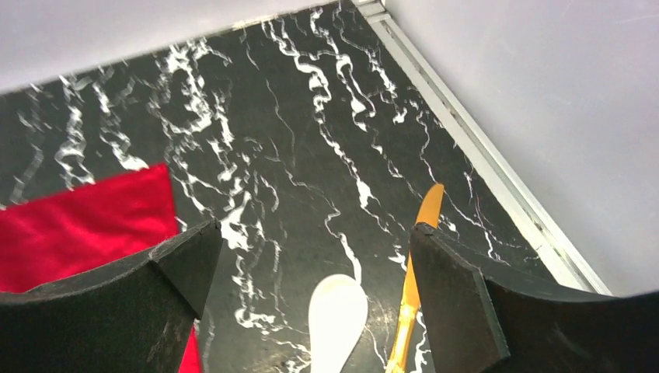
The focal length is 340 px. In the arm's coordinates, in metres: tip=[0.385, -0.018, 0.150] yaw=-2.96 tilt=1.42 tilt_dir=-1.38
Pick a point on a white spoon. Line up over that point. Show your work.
White spoon: at (339, 303)
Going straight down, the gripper lands at: (329, 298)
Offset right in the picture ≈ 0.008 m
Offset up in the picture ≈ -0.003 m
Picture right, in the arm's axes = (cos(yaw), sin(yaw)) = (cos(-2.96), sin(-2.96)) = (-0.984, -0.181)
Picture up, in the arm's axes = (-sin(yaw), cos(yaw)) = (0.181, -0.984)
Move = offset right × picture right + offset up × picture up = 0.008 × (-0.984, -0.181) + (-0.003) × (0.181, -0.984) = (-0.008, 0.002) m
Target = tip + move = (0.385, -0.018) + (-0.008, 0.002) = (0.377, -0.016) m
Distance to move = √((-0.008)² + 0.002²) = 0.008 m
Lined up before moving (within 0.02 m)? 0.008 < 0.02, so yes
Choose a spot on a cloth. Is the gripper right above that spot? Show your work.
Cloth: at (88, 225)
Going straight down, the gripper lands at: (329, 298)
Offset right in the picture ≈ -0.227 m
Offset up in the picture ≈ 0.074 m
Picture right, in the arm's axes = (cos(yaw), sin(yaw)) = (cos(-2.96), sin(-2.96)) = (-0.984, -0.181)
Picture up, in the arm's axes = (-sin(yaw), cos(yaw)) = (0.181, -0.984)
Move = offset right × picture right + offset up × picture up = -0.227 × (-0.984, -0.181) + 0.074 × (0.181, -0.984) = (0.237, -0.032) m
Target = tip + move = (0.385, -0.018) + (0.237, -0.032) = (0.622, -0.050) m
Distance to move = √(0.237² + (-0.032)²) = 0.239 m
Lined up (within 0.02 m)? 0.239 ≥ 0.02, so no
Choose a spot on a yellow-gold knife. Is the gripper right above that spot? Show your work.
Yellow-gold knife: at (431, 203)
Going straight down, the gripper lands at: (329, 298)
Offset right in the picture ≈ 0.093 m
Offset up in the picture ≈ 0.087 m
Picture right, in the arm's axes = (cos(yaw), sin(yaw)) = (cos(-2.96), sin(-2.96)) = (-0.984, -0.181)
Picture up, in the arm's axes = (-sin(yaw), cos(yaw)) = (0.181, -0.984)
Move = offset right × picture right + offset up × picture up = 0.093 × (-0.984, -0.181) + 0.087 × (0.181, -0.984) = (-0.076, -0.102) m
Target = tip + move = (0.385, -0.018) + (-0.076, -0.102) = (0.309, -0.120) m
Distance to move = √((-0.076)² + (-0.102)²) = 0.127 m
Lined up (within 0.02 m)? 0.127 ≥ 0.02, so no
